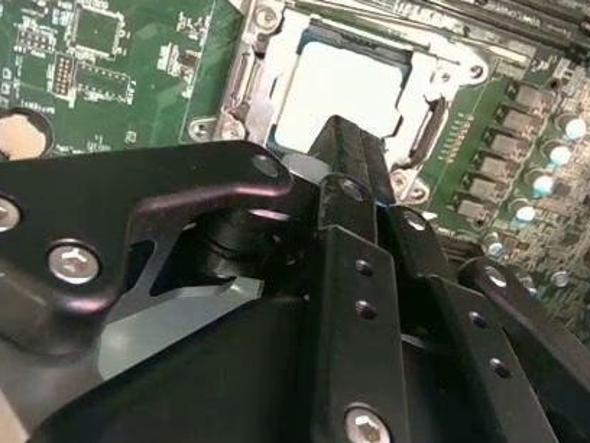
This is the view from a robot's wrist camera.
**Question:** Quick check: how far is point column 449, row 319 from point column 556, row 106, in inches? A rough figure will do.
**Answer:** 7 in

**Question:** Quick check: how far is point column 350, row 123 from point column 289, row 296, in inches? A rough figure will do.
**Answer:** 3 in

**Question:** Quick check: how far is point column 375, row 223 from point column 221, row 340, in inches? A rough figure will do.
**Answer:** 2 in

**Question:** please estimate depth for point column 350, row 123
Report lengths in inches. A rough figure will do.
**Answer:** 6 in

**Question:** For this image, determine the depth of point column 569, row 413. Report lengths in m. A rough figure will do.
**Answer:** 0.10 m

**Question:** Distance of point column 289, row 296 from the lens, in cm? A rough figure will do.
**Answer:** 9 cm

